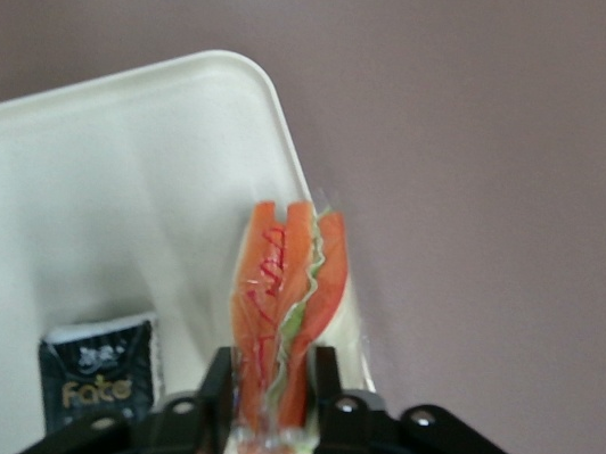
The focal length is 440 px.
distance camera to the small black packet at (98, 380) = 0.219 m.
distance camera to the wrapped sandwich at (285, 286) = 0.172 m.
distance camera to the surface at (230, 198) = 0.260 m.
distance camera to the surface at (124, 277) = 0.249 m.
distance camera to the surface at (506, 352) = 0.274 m.
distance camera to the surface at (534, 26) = 0.297 m.
